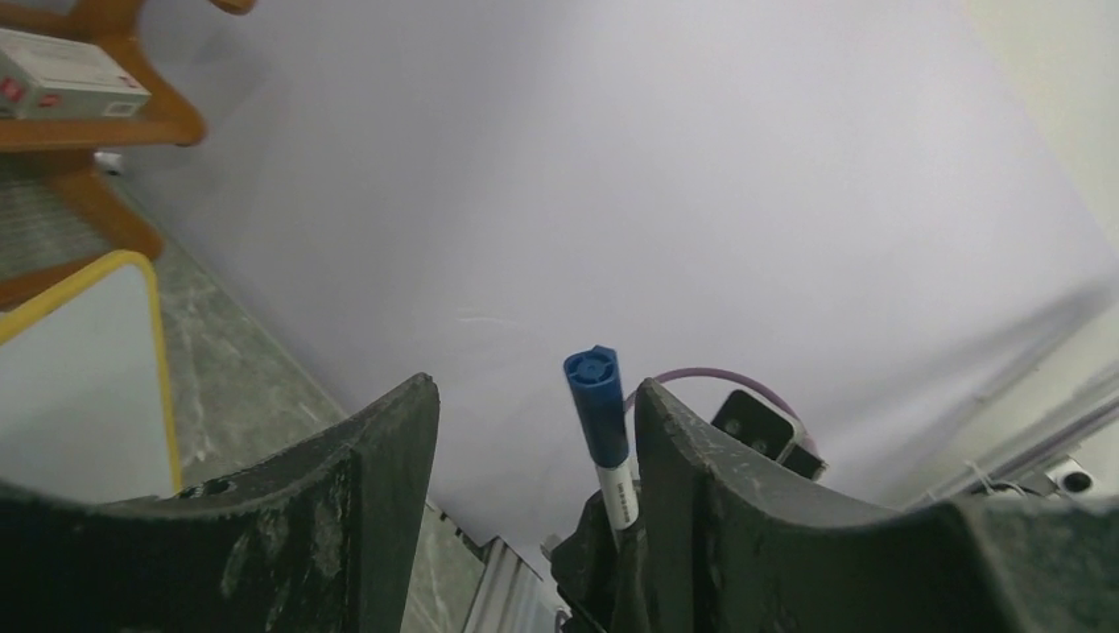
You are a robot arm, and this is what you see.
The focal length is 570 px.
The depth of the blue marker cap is 13 centimetres.
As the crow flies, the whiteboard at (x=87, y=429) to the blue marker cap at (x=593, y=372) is 25 centimetres.
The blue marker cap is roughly 1 centimetre across.
